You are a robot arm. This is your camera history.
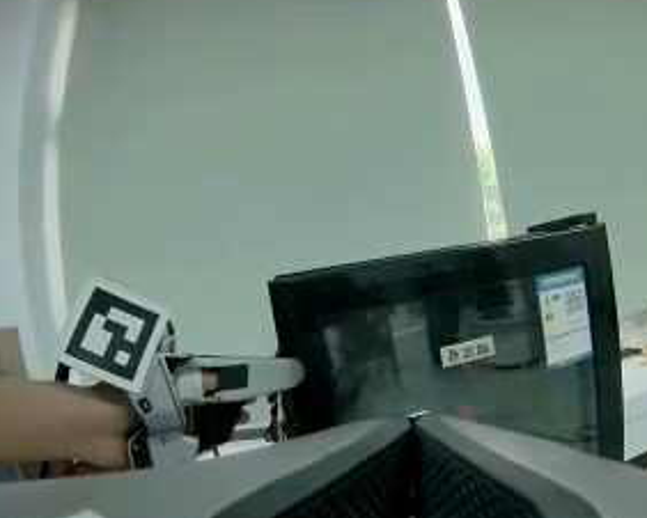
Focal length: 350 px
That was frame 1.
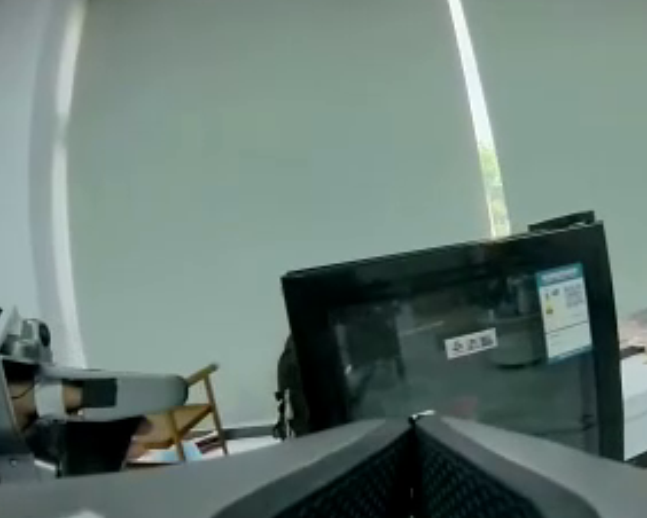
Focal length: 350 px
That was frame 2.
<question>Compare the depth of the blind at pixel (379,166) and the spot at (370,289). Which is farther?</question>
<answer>the blind at pixel (379,166)</answer>
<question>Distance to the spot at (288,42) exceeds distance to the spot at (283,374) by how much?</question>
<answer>0.18 meters</answer>
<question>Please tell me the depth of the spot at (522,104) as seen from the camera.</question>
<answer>1.12 meters</answer>
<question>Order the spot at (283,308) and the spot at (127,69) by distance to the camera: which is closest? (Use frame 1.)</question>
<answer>the spot at (283,308)</answer>
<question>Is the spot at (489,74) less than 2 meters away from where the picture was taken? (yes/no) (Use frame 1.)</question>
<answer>yes</answer>
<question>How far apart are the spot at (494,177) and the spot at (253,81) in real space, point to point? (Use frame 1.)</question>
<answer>0.97 meters</answer>
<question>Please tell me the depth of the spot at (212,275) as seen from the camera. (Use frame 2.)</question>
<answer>1.32 meters</answer>
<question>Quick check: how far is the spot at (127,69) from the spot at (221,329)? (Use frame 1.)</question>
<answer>1.14 meters</answer>
